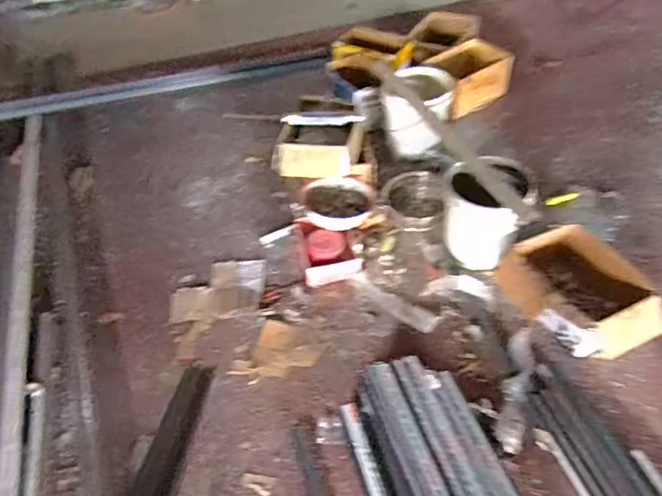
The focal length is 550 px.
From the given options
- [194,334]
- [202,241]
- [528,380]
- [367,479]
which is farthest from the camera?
[202,241]

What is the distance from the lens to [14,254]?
211.8 cm

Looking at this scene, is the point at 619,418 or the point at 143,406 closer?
the point at 619,418

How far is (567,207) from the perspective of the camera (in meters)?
2.181

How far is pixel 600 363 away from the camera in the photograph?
1649mm

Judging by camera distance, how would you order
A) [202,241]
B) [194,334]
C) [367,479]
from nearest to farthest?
1. [367,479]
2. [194,334]
3. [202,241]

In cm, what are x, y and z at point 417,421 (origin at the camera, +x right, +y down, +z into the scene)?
(23.4, 47.2, 148.6)

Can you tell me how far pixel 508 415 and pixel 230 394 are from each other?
2.743 ft

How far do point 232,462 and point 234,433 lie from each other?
0.086 metres

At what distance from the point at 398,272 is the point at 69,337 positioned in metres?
1.159

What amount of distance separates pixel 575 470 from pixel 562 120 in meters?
1.681

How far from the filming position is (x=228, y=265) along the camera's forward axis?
212.1cm

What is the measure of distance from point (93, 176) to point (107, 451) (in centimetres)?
138.8

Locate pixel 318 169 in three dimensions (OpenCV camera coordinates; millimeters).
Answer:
(-46, -296, 2072)

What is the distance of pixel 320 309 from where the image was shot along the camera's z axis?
1919 millimetres

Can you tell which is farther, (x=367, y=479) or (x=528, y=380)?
(x=528, y=380)

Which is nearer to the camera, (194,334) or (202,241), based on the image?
(194,334)

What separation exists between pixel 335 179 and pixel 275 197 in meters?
0.364

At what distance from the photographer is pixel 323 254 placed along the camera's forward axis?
6.580 feet

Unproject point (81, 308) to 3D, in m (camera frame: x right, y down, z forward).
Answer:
(-0.891, 0.217, 1.978)

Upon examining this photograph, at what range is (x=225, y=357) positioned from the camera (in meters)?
1.798

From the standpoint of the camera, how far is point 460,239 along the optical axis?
193.5 centimetres

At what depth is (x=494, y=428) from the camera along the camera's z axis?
1.545 m
